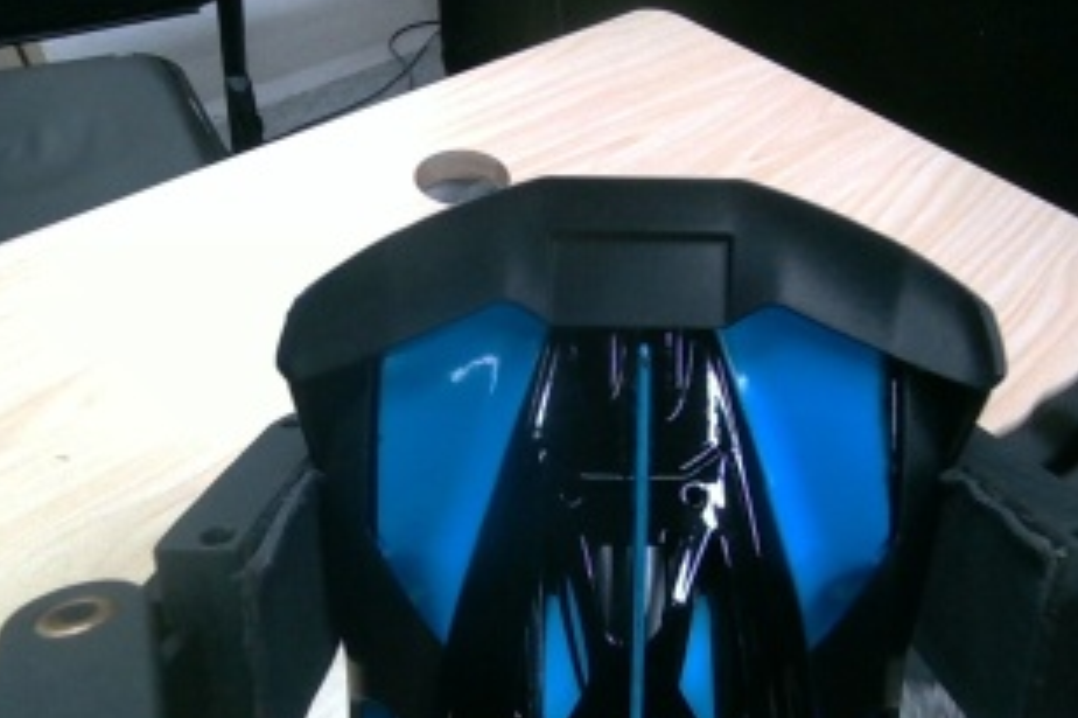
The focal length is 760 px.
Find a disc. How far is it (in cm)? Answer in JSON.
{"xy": [463, 176], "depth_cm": 39.8}
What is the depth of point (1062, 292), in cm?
38.3
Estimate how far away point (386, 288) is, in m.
0.07
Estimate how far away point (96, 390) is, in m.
0.29
